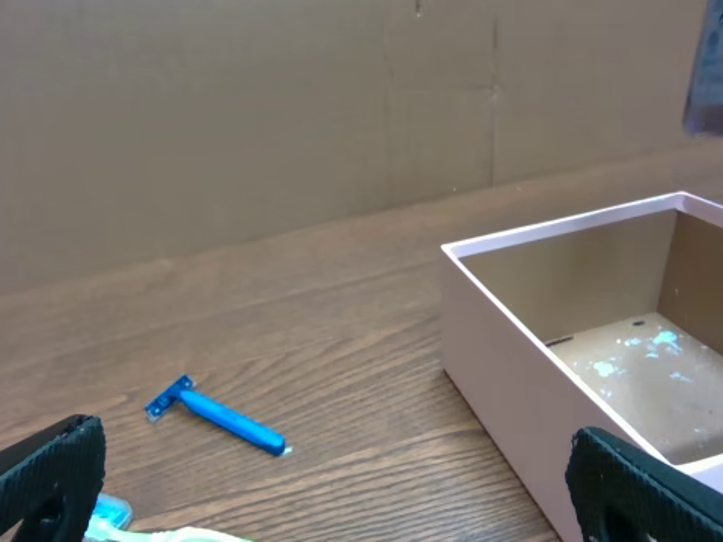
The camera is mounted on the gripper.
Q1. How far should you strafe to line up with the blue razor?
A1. Left 82 mm.

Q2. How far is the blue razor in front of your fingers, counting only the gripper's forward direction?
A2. 189 mm.

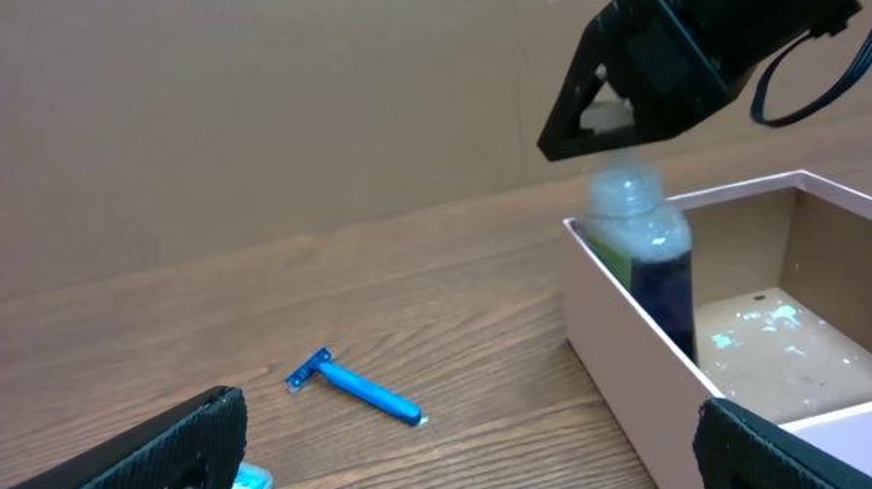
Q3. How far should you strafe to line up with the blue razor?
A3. Left 88 mm.

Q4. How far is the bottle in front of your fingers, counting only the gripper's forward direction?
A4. 176 mm.

